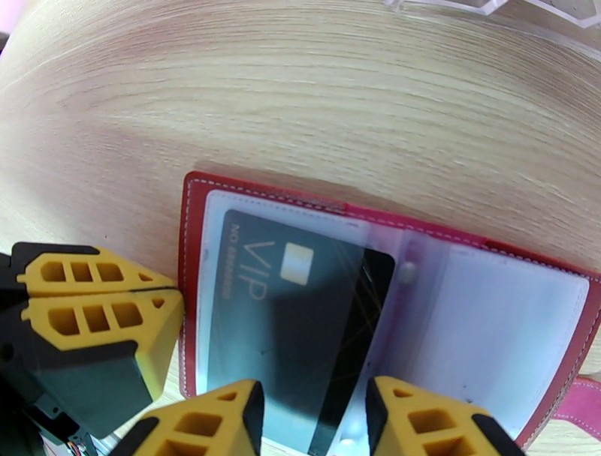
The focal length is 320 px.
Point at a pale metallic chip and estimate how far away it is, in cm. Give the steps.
Location: (297, 264)
Opposite edges: (292, 282), (300, 246)
Size in pixels = sqrt((300 - 292)^2 + (282 - 246)^2) = 37 px
Actual size: about 1.1 cm
Depth = focal length * actual size / size in pixels = 320 * 1.1 / 37 = 9.5 cm
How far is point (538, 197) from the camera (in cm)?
7.7
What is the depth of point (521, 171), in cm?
7.8
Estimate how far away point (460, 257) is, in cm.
8.2
